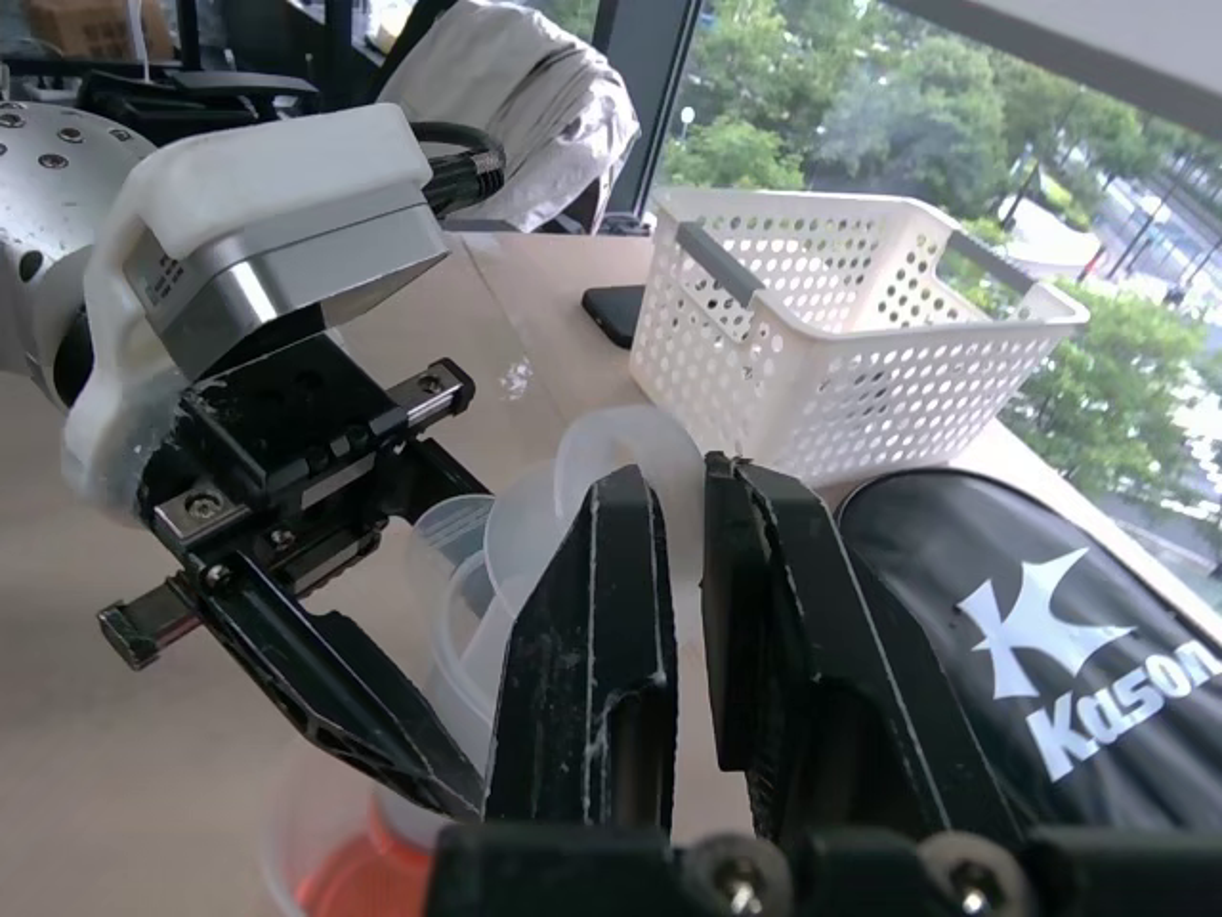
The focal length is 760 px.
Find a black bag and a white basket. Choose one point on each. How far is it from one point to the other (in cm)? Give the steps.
Black bag: pixel (1089, 688), depth ~ 32.8 cm
White basket: pixel (804, 339), depth ~ 35.8 cm
Difference across the image ~ 19.8 cm
Depth difference = 35.8 - 32.8 = 3.0 cm
Distance = sqrt(difference across the image**2 + depth difference**2) = sqrt(19.8**2 + 3.0**2) = 20.0 cm
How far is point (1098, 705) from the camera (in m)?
0.32
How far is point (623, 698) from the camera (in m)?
0.06
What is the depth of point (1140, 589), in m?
0.38
